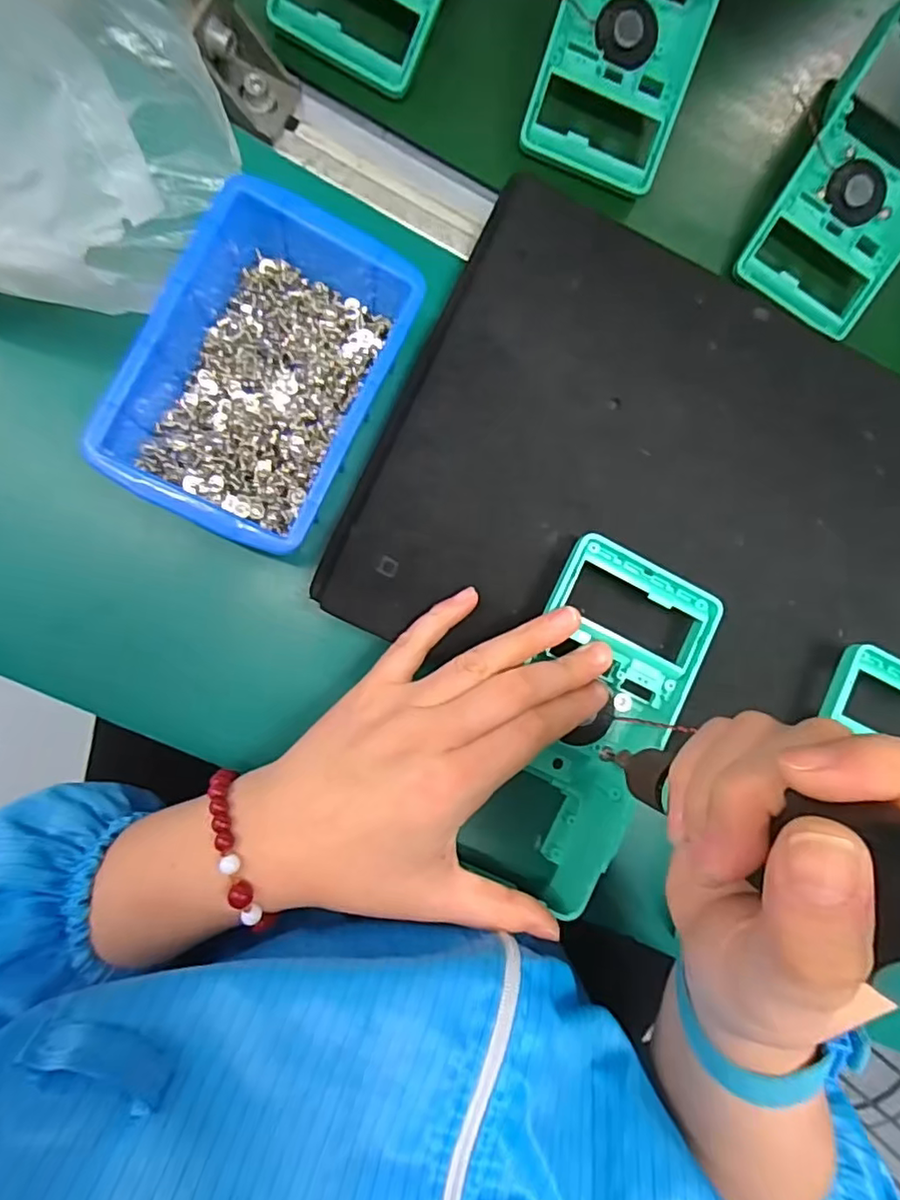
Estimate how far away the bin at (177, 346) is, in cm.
28.5
